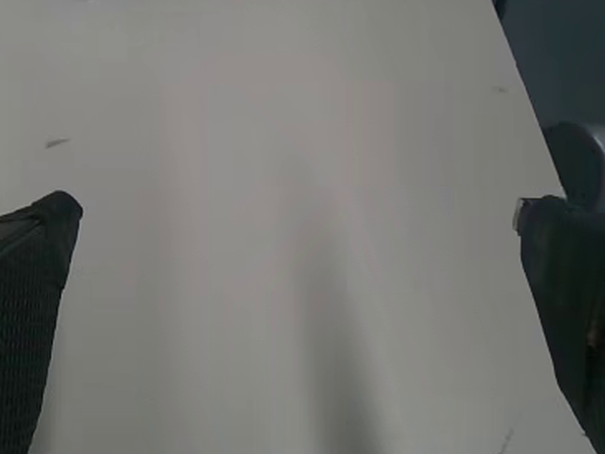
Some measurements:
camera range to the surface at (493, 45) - 25 cm
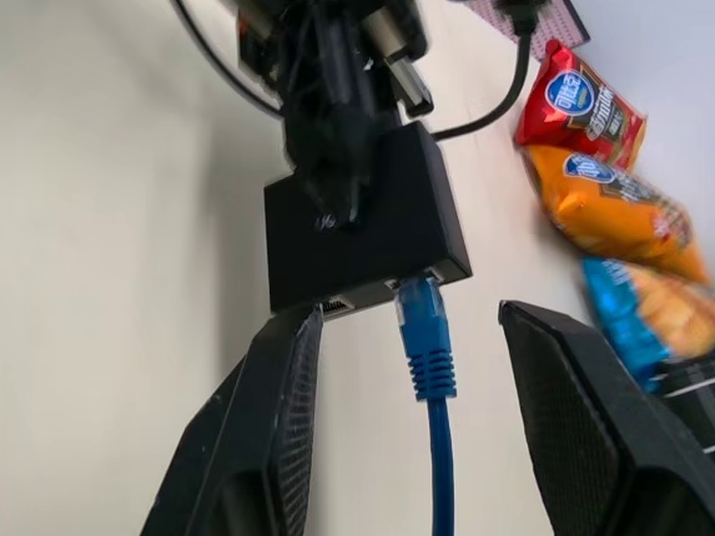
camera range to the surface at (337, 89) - 14 cm
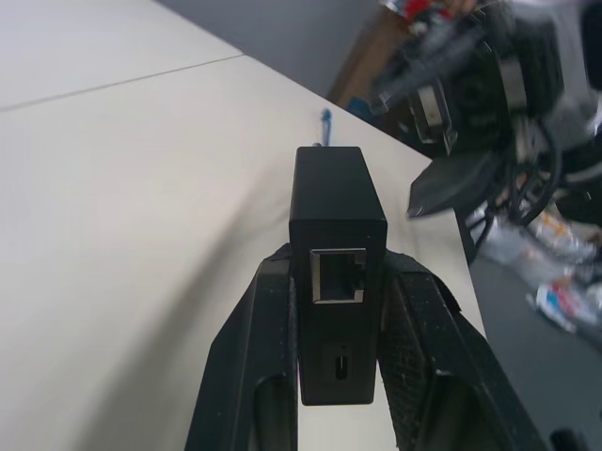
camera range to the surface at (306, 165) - 10 cm
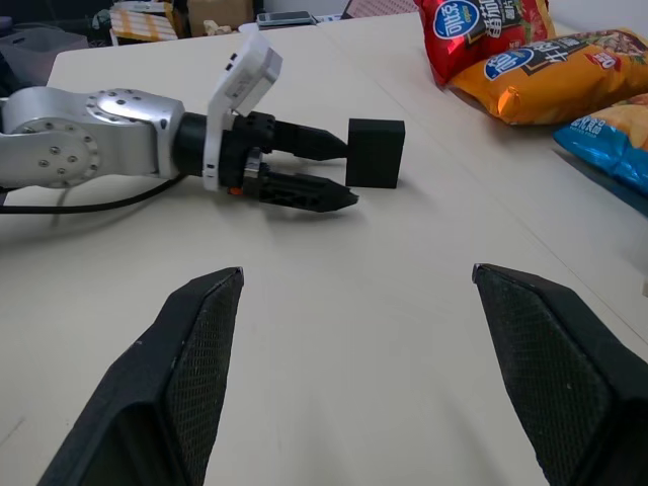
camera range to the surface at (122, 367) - 6 cm
